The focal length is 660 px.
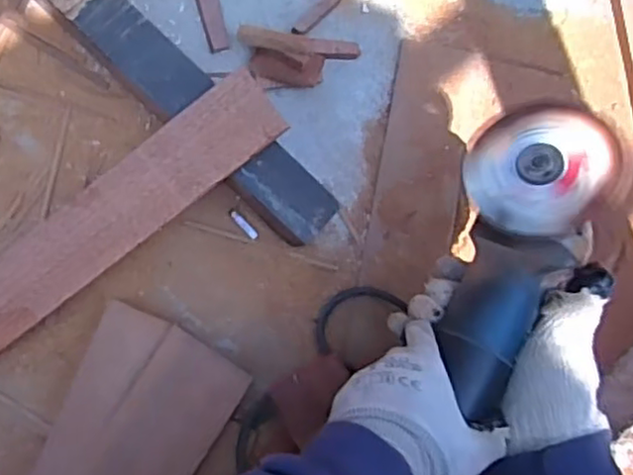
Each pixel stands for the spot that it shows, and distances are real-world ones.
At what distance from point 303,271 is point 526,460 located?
0.24 metres

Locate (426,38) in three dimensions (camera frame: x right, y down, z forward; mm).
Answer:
(104, -199, 653)

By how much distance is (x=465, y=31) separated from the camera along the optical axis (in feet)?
2.16

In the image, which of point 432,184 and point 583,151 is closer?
point 583,151

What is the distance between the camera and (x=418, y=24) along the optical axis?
0.65 metres

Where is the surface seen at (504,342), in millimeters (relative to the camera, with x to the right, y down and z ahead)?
(122, 68, 467)

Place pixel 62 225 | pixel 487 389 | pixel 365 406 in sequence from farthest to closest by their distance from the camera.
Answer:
pixel 62 225
pixel 487 389
pixel 365 406

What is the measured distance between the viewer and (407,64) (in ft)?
2.12

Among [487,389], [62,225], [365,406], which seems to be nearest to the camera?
[365,406]

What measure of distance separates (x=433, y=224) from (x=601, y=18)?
278 mm

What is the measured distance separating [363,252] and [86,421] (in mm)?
283

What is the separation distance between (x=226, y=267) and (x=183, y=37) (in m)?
0.22

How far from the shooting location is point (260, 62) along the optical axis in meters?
0.60

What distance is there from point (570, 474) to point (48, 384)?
404mm

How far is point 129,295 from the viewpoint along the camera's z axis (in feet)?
1.89

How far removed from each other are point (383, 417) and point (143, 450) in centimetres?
23.3

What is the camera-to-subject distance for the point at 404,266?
0.63 metres

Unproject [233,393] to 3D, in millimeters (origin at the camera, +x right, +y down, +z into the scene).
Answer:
(-73, 129, 557)

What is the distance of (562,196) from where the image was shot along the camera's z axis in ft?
1.48

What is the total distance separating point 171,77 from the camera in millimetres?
538

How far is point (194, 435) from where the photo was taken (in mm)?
550

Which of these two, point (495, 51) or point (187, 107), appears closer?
point (187, 107)
